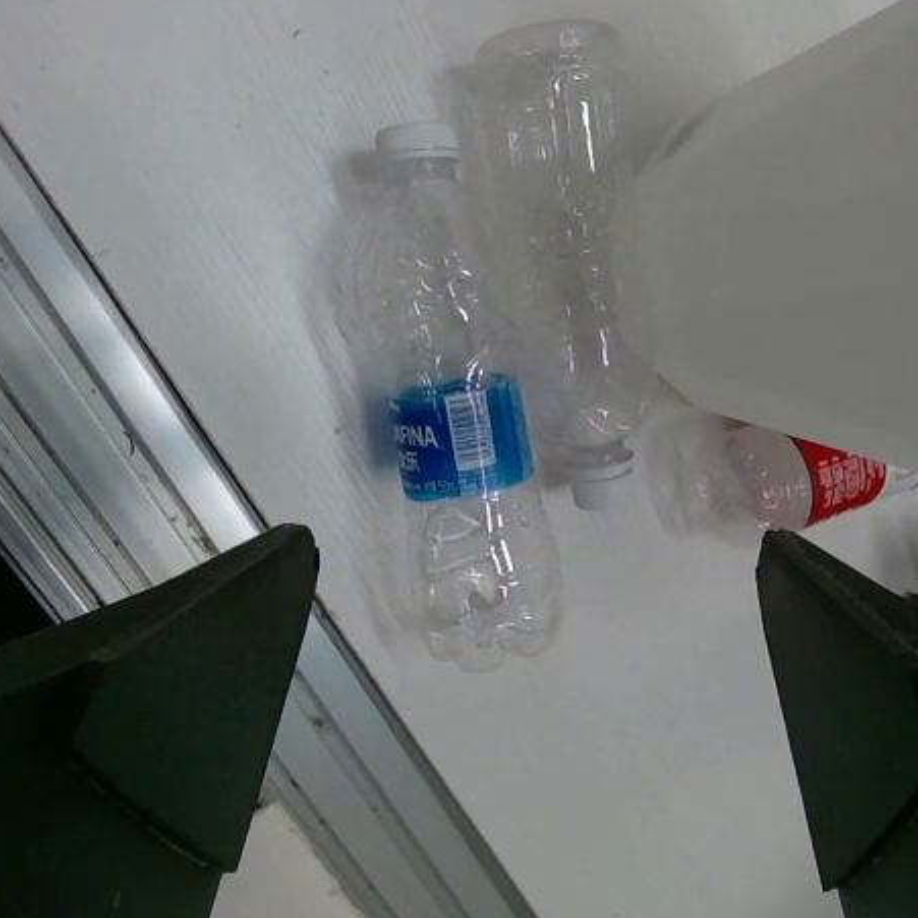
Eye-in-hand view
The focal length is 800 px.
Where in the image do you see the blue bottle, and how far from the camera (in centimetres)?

459,459, 31.9 cm

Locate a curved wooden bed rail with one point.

curved wooden bed rail not found

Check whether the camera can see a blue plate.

no

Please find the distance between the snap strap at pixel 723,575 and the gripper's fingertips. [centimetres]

no snap strap in view

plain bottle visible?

yes

